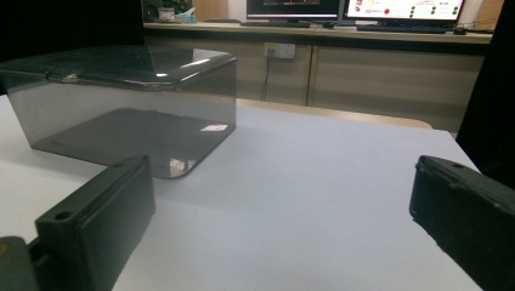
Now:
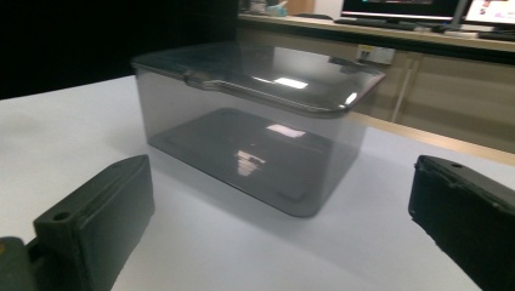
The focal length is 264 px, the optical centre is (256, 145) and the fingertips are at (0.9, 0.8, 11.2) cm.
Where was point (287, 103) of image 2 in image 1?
[129, 83]
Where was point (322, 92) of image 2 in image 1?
[166, 72]
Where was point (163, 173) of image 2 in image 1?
[46, 169]
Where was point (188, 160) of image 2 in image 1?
[75, 155]
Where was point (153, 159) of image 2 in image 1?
[36, 160]
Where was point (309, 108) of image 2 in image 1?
[145, 84]
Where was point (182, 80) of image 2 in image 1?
[45, 78]
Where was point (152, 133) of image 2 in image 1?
[36, 139]
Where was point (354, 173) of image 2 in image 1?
[228, 142]
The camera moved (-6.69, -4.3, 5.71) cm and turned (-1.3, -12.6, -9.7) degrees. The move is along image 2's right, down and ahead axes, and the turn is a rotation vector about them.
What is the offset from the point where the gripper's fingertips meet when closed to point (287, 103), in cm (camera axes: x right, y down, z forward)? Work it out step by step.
Match in image 1: (129, 83)
Lens distortion: small
With the camera's turn undone = (129, 83) rotated by (1.3, 12.6, 9.7) degrees = (205, 67)
Disparity in x = 205 - 287 = -82 px
Pixels from centre = 205 - 256 = -51 px
Depth = (focal length × move right - pixels from centre × move ahead) / disparity = (264 × (-6.69) - (-51) × 5.71) / (-82) = (-1766.16 - (-291.21)) / (-82) = -1474.95 / (-82) = 18.0 cm
Right of the camera = (x - centre x) × depth / focal length = (287 - 256) × 18.0 / 264 = 2.1 cm
Down from the camera = (y - centre y) × depth / focal length = (103 - 145) × 18.0 / 264 = -2.9 cm
From the fingertips = (right, down, depth) - fingertips = (2.1, -2.9, 18.0) - (0.9, 0.8, 11.2) = (1.2, -3.7, 6.8) cm
If I closed now, would that point be between the fingertips? no
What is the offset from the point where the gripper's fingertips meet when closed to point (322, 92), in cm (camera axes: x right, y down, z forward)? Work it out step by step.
Match in image 1: (166, 72)
Lens distortion: small
With the camera's turn undone = (166, 72) rotated by (1.3, 12.6, 9.7) degrees = (240, 60)
Disparity in x = 240 - 322 = -82 px
Pixels from centre = 240 - 256 = -16 px
Depth = (focal length × move right - pixels from centre × move ahead) / disparity = (264 × (-6.69) - (-16) × 5.71) / (-82) = (-1766.16 - (-91.36)) / (-82) = -1674.8 / (-82) = 20.4 cm
Right of the camera = (x - centre x) × depth / focal length = (322 - 256) × 20.4 / 264 = 5.1 cm
Down from the camera = (y - centre y) × depth / focal length = (92 - 145) × 20.4 / 264 = -4.1 cm
From the fingertips = (right, down, depth) - fingertips = (5.1, -4.1, 20.4) - (0.9, 0.8, 11.2) = (4.2, -4.9, 9.2) cm
If I closed now, would that point be between the fingertips? no
